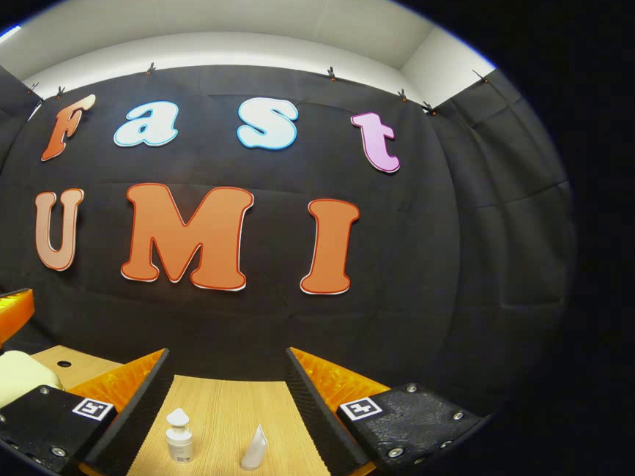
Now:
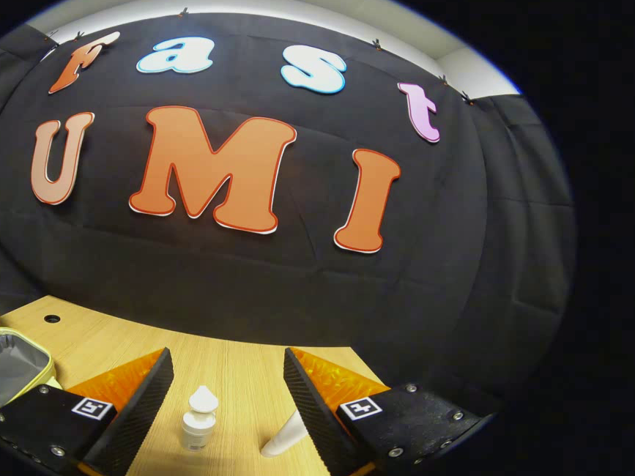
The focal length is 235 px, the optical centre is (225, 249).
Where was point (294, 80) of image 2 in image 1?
[249, 141]
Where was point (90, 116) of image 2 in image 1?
[80, 193]
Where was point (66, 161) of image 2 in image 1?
[65, 233]
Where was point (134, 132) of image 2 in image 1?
[118, 208]
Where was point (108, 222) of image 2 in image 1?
[106, 286]
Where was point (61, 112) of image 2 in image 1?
[55, 181]
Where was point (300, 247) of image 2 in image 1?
[270, 298]
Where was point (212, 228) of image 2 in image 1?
[191, 289]
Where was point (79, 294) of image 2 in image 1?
[86, 344]
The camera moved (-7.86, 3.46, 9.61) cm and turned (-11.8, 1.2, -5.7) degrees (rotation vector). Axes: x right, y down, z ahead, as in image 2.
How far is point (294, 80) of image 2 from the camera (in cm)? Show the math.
Match in image 1: (249, 141)
Lens distortion: too large to triangulate
Depth ≈ 43.3 cm
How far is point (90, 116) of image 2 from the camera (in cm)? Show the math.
Match in image 1: (80, 193)
Lens distortion: too large to triangulate
Depth ≈ 45.9 cm
